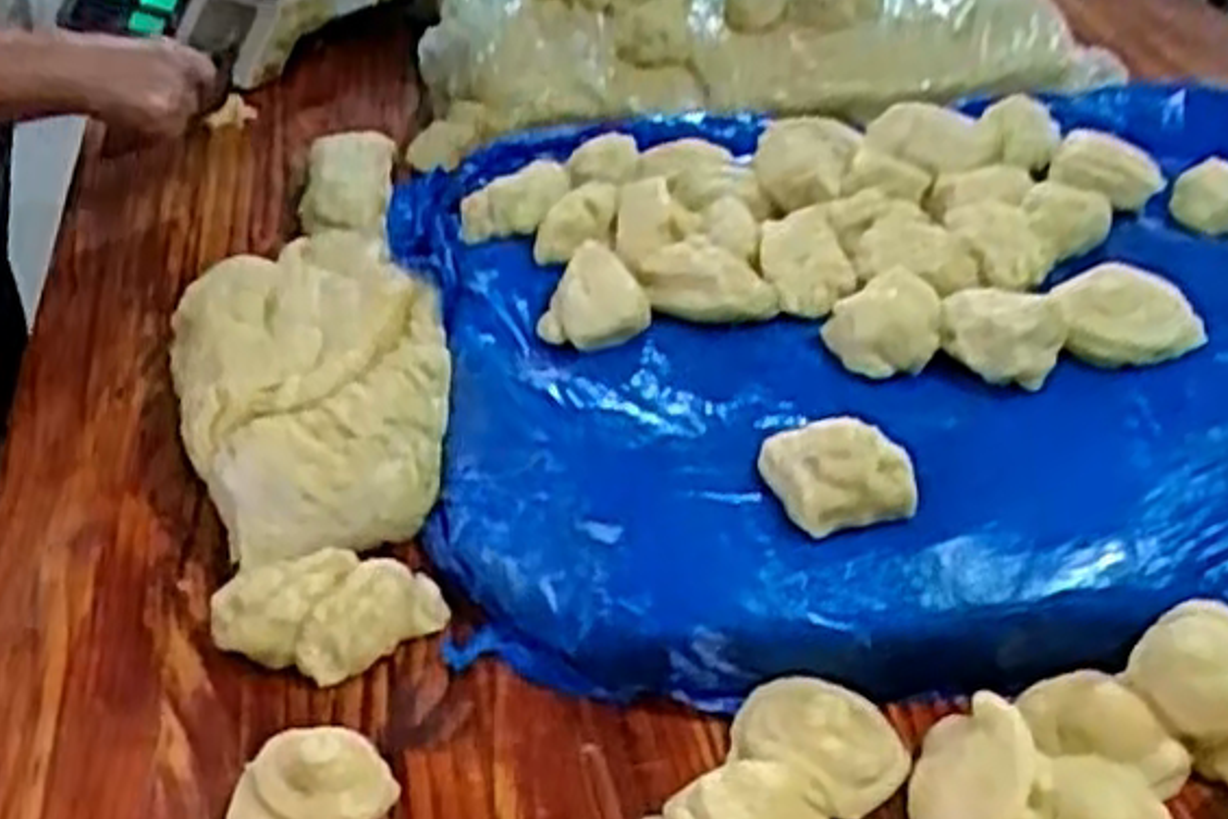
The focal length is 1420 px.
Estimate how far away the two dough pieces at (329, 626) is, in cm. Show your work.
Opposite edges: (215, 646), (439, 587)
Physical span ~ 13.0 cm
Span in pixels = sqrt((439 - 215)**2 + (646 - 587)**2) = 232 px
Depth = focal length * physical span / span in pixels = 1420 * 13.0 / 232 = 79.6 cm
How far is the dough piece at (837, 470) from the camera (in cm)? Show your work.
Opposite edges: (759, 475), (916, 476)
Physical span ~ 8.5 cm
Span in pixels = sqrt((916 - 759)**2 + (476 - 475)**2) = 157 px
Depth = focal length * physical span / span in pixels = 1420 * 8.5 / 157 = 76.9 cm
